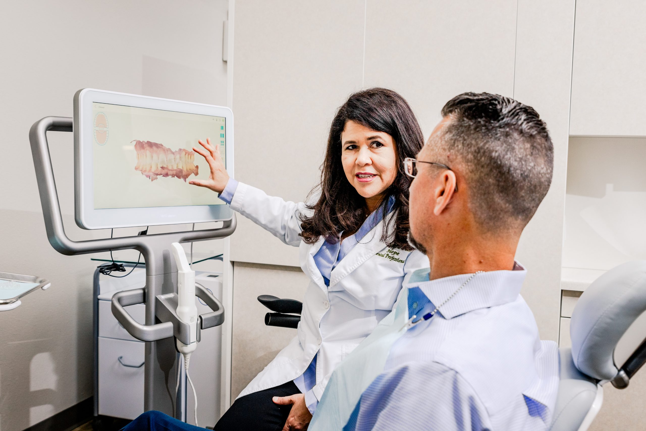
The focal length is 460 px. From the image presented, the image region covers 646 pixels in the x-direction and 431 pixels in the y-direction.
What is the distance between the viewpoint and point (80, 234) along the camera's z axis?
7.02ft

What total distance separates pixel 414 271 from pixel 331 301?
0.38 metres

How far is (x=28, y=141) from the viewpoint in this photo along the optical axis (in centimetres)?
191

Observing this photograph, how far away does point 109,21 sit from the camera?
2.21m

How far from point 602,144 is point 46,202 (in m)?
2.19

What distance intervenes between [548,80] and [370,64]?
709mm

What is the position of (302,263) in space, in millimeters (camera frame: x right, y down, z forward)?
(-64, 155, 1458)

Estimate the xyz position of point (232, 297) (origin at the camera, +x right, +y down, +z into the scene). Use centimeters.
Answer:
(-43, 39, 217)

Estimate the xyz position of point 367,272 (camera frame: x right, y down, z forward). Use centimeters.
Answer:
(12, 16, 129)

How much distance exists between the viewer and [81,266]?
2.19m

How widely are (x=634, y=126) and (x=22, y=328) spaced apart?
2.60 m

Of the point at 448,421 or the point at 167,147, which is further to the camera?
the point at 167,147

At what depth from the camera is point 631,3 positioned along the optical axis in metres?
1.71

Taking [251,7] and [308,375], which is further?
[251,7]

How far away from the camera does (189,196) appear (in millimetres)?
1410

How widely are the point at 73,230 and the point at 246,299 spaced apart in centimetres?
85

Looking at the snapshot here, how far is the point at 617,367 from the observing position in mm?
654

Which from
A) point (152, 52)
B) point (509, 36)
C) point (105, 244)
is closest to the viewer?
point (105, 244)

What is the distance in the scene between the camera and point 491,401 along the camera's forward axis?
0.59 m

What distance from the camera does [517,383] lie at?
630 mm

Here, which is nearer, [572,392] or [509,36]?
[572,392]

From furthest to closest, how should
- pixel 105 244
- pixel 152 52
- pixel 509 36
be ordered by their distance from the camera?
pixel 152 52, pixel 509 36, pixel 105 244

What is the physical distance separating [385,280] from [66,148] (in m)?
1.62
